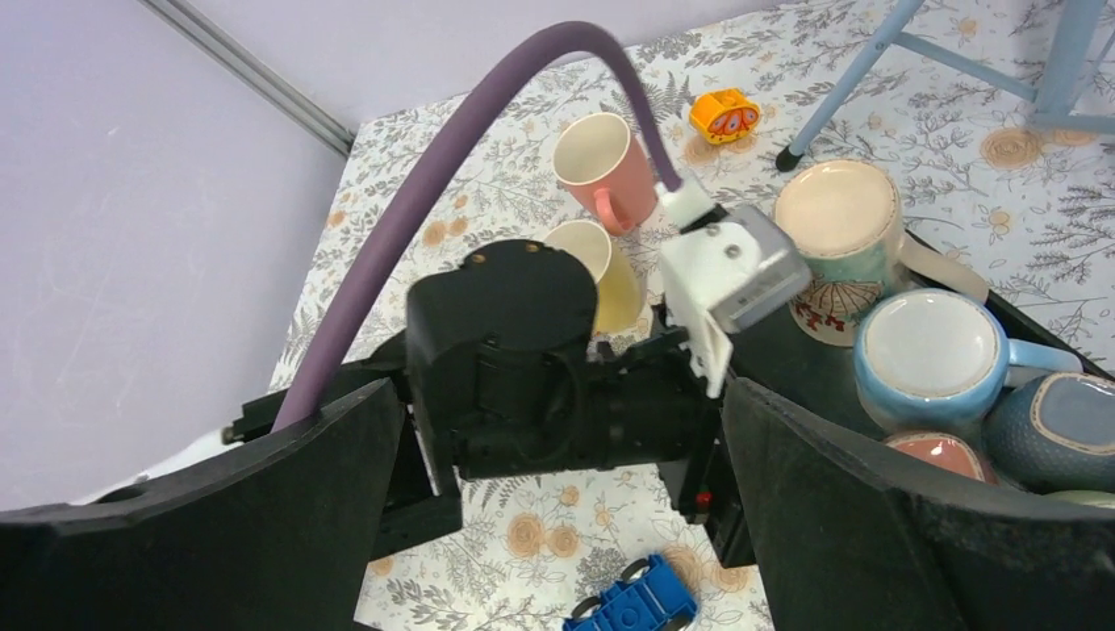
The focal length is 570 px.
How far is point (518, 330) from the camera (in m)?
0.193
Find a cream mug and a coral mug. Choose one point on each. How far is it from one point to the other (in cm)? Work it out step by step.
Cream mug: pixel (838, 207), depth ≈ 35.7 cm
Coral mug: pixel (593, 143), depth ≈ 57.0 cm
Gap across the image ≈ 17.8 cm
Depth gap = 57.0 - 35.7 = 21.3 cm
Total distance = √(gap across the image² + depth gap²) = √(17.8² + 21.3²) = 27.8 cm
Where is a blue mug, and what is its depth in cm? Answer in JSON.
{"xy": [939, 358], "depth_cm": 34.2}
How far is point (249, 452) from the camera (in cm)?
9.4
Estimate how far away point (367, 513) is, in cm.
12.5
